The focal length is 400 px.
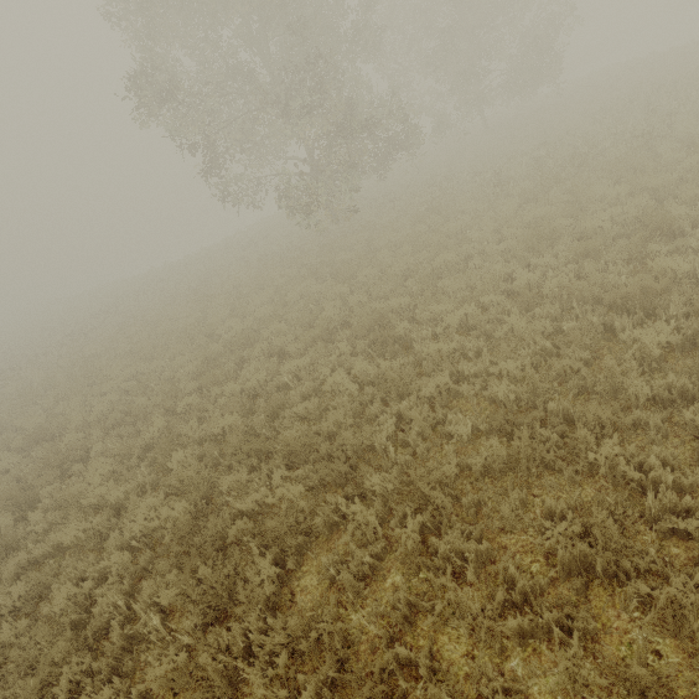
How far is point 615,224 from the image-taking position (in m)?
8.49

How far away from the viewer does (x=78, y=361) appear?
56.8 ft

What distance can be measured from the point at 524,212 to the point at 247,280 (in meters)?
12.3

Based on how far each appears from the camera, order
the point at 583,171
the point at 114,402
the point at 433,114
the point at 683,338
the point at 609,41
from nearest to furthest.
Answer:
the point at 683,338 → the point at 114,402 → the point at 583,171 → the point at 433,114 → the point at 609,41

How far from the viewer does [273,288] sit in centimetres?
1444

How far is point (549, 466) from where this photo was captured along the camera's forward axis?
15.3 feet

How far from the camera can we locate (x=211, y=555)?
5.19 metres

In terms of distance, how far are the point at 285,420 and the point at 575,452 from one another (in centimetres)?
466

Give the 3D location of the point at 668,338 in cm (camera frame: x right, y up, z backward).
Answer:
(431, 14, -521)

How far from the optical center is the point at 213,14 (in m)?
15.5

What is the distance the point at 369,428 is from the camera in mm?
6013

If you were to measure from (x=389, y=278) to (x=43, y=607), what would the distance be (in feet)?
31.5

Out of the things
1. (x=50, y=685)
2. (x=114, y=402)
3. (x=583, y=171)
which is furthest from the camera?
(x=583, y=171)

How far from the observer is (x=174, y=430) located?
916 cm

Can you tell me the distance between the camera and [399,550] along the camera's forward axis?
13.7 feet

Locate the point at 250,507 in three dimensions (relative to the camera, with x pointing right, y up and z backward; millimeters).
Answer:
(-1438, -2318, -5833)

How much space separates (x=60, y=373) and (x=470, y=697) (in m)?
19.1

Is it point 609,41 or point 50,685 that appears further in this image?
point 609,41

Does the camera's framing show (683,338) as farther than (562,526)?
Yes

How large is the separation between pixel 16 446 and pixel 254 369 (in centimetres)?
796

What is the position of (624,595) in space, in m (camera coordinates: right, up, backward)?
(2.43, -2.18, -3.40)

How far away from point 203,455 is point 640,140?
15.0 m
